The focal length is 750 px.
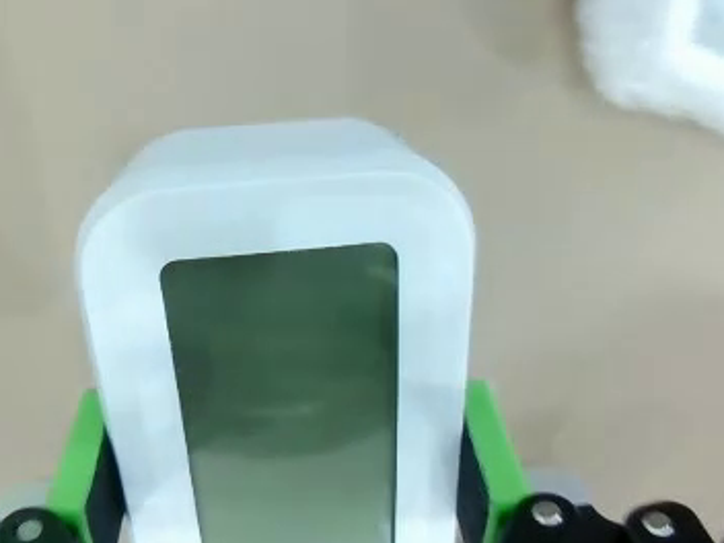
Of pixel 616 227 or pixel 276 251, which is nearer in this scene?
pixel 276 251

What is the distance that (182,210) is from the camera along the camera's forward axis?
0.11m

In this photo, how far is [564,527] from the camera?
0.345 ft

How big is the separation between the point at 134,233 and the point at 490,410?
70 mm

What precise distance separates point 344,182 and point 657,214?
28.9 cm

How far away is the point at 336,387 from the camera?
123 mm

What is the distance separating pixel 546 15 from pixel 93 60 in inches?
7.84

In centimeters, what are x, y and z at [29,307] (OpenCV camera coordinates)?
(-14.3, 1.7, 30.2)

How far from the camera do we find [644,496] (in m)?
0.40

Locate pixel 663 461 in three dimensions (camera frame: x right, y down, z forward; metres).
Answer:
(0.173, 0.110, 0.397)

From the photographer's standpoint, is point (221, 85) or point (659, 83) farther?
point (221, 85)

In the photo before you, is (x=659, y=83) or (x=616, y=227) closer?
(x=659, y=83)

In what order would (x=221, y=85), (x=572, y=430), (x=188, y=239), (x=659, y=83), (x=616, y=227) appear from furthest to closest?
(x=572, y=430) → (x=616, y=227) → (x=221, y=85) → (x=659, y=83) → (x=188, y=239)

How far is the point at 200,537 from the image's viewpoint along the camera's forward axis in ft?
0.42

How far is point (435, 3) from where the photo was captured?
0.31 metres

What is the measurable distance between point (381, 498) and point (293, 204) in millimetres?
57

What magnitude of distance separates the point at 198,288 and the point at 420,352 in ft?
0.12

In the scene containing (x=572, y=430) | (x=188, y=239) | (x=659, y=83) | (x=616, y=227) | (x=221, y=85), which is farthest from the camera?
(x=572, y=430)

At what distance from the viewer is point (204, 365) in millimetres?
117

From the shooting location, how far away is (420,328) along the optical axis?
12.1 centimetres

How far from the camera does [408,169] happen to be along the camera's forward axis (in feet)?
0.37

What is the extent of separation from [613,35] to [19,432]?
0.31 m

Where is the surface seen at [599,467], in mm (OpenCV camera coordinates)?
(130, 107, 386)
